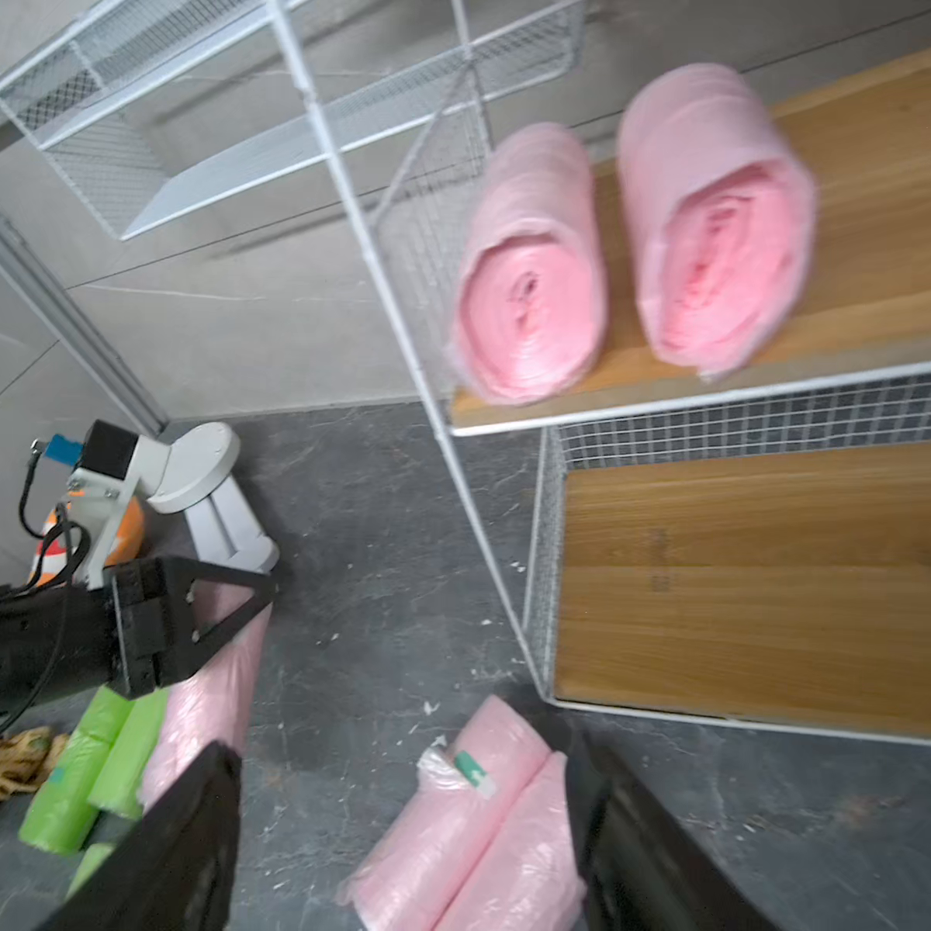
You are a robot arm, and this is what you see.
With x counting up from the image's left edge, would assigning the green roll at (116, 790)'s x to the pink roll at (530, 308) by mistake give an x that is too large or too small?
too small
Which half of the picture would contain the green roll at (116, 790), right or left, after a flip that keeps the top and bottom edges where they are?
right
Starting at the camera, which would the arm touch after the longer straight move, the pink roll at (530, 308) or the green roll at (116, 790)?
the green roll
